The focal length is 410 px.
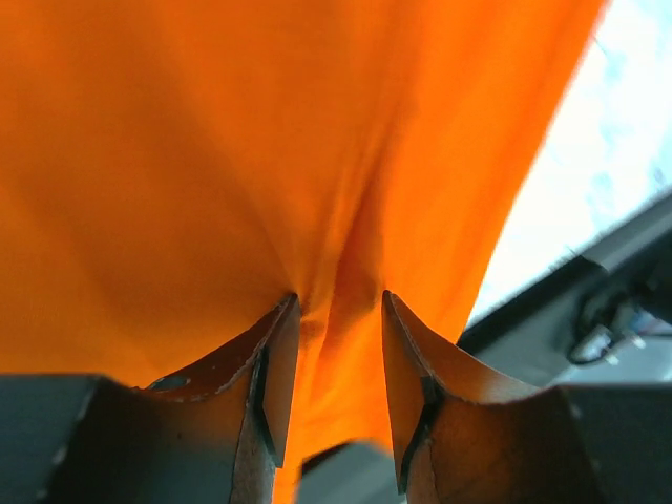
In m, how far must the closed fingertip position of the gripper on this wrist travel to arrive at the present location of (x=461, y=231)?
0.059

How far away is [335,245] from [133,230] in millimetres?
62

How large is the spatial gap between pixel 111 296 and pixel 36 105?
51 mm

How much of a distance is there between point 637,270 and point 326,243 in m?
0.301

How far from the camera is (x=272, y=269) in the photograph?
0.134m

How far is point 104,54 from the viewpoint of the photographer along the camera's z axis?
8.8cm

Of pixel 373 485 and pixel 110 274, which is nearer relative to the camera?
pixel 110 274

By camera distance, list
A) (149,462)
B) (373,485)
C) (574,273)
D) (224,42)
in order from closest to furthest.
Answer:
1. (149,462)
2. (224,42)
3. (373,485)
4. (574,273)

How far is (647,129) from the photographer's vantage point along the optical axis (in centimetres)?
23.9

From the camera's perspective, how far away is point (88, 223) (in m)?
0.102

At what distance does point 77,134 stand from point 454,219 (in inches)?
4.89

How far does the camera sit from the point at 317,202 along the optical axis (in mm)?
130

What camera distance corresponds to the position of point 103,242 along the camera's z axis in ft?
0.347

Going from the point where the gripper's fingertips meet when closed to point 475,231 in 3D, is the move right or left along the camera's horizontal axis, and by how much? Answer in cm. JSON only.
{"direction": "right", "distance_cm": 5.7}

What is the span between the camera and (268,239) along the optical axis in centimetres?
12.8

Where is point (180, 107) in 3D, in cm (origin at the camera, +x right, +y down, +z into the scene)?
(-3.9, -3.5, 9.9)

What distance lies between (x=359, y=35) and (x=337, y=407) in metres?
0.154

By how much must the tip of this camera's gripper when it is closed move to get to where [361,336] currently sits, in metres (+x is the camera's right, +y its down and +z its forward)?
(0.010, 0.014, 0.013)

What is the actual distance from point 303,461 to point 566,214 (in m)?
0.200

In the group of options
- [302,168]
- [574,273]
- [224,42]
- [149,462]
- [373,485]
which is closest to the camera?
[149,462]

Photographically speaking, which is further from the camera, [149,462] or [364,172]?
[364,172]

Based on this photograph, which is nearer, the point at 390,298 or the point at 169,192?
the point at 169,192

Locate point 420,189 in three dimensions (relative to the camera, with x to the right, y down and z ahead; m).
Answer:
(0.027, -0.022, 0.141)

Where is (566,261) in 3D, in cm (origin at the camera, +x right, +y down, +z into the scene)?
(14.8, 0.5, 26.8)

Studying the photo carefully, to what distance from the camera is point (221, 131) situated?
106 millimetres

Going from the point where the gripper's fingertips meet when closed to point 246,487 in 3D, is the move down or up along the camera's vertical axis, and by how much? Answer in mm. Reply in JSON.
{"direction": "down", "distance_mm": 24}

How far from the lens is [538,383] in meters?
0.333
